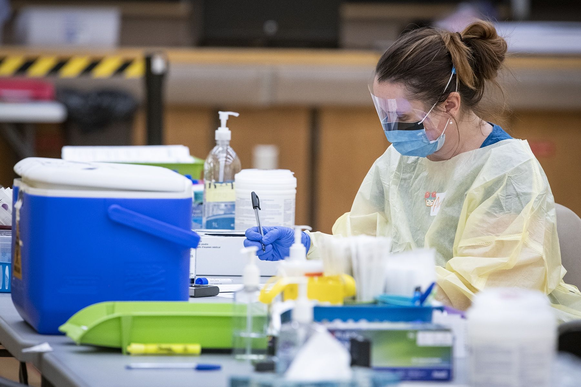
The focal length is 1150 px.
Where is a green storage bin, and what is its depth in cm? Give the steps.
Pixel: (153, 323)
Opposite edges: (58, 329), (231, 323)
Size in pixels = √((231 − 58)² + (329 − 323)²) = 173 px
Real size ≈ 27.7 cm
Distance from the camera = focal length × real size / size in pixels = 1150 × 27.7 / 173 = 184.1 cm
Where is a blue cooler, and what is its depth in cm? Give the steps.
Pixel: (97, 238)
Opposite edges: (13, 255), (189, 217)
Size in pixels = √((189 − 13)² + (255 − 217)²) = 180 px
Real size ≈ 30.5 cm
Distance from the camera = focal length × real size / size in pixels = 1150 × 30.5 / 180 = 194.9 cm
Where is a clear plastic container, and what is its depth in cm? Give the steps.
Pixel: (220, 180)
Opposite edges: (217, 228), (225, 111)
Size in pixels = √((225 − 217)² + (228 − 111)²) = 117 px
Real size ≈ 27.5 cm
Distance from the camera = focal length × real size / size in pixels = 1150 × 27.5 / 117 = 270.3 cm
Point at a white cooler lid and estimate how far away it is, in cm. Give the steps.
Pixel: (97, 176)
Opposite edges: (14, 169), (190, 182)
Size in pixels = √((190 − 14)² + (182 − 169)²) = 176 px
Real size ≈ 29.9 cm
Distance from the camera = focal length × real size / size in pixels = 1150 × 29.9 / 176 = 195.4 cm
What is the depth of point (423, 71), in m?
2.461
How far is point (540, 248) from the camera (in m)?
2.267
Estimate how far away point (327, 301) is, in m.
1.776
